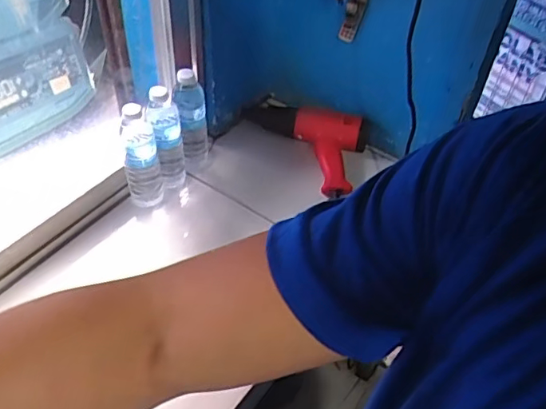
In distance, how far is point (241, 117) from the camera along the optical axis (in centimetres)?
126.4

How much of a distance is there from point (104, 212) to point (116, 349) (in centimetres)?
78.5

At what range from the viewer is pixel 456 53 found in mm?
930

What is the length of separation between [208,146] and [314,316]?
971 millimetres

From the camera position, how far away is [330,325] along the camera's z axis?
10.67 inches

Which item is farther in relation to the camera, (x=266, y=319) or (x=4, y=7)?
(x=4, y=7)

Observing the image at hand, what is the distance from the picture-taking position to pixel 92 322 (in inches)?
11.11

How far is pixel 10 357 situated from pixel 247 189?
85.2 centimetres

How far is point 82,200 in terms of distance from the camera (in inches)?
38.73

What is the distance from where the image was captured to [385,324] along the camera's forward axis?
0.274 metres

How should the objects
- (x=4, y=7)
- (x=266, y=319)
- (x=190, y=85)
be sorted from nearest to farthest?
1. (x=266, y=319)
2. (x=4, y=7)
3. (x=190, y=85)

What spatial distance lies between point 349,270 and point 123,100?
2.713ft

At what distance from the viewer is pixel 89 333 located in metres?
0.280

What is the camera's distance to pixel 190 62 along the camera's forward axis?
1.182m

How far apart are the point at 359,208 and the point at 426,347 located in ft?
0.262

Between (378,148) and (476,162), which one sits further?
(378,148)

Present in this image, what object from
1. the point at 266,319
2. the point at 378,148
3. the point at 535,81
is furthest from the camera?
the point at 535,81

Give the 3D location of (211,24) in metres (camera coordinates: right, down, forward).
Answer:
(-0.127, -0.369, 1.117)

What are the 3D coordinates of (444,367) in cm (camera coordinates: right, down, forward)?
(8.4, 8.0, 26.9)

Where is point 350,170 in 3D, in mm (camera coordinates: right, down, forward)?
(165, -73, 1170)

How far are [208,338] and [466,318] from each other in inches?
5.09

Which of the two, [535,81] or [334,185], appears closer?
[334,185]

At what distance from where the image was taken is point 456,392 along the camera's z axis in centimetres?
26.2
